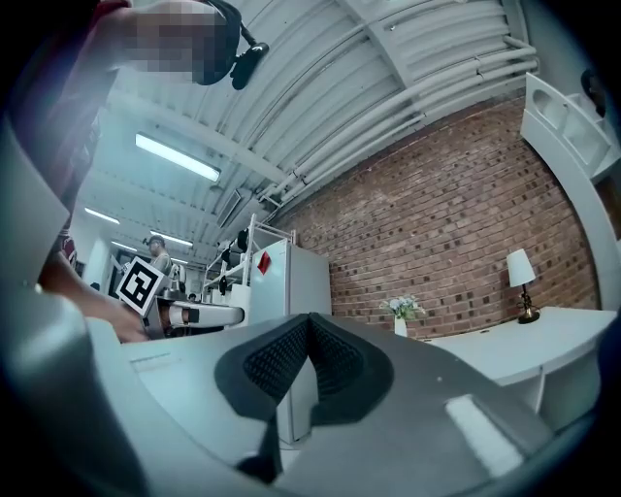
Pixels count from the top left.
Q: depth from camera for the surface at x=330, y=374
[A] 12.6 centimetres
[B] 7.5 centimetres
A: B
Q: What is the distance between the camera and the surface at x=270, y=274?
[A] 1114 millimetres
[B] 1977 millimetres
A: A
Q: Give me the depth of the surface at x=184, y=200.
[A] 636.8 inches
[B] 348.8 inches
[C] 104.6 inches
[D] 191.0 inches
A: C
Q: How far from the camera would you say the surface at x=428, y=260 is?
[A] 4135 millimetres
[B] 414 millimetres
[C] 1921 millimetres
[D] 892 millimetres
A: D
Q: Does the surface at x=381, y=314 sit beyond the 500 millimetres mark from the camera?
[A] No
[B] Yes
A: B
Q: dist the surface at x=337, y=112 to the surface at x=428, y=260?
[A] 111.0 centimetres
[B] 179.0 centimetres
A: B
